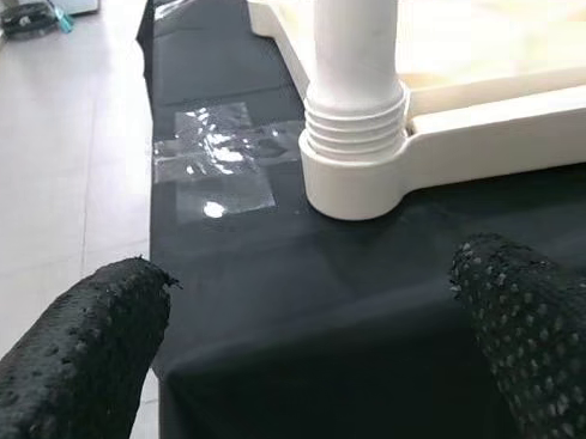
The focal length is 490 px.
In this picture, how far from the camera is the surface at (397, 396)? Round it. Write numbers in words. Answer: ten inches
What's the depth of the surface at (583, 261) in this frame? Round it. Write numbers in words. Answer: ten inches
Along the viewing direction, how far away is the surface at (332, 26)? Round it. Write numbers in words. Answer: eight inches
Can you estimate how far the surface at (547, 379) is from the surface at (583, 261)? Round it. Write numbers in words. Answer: nine inches
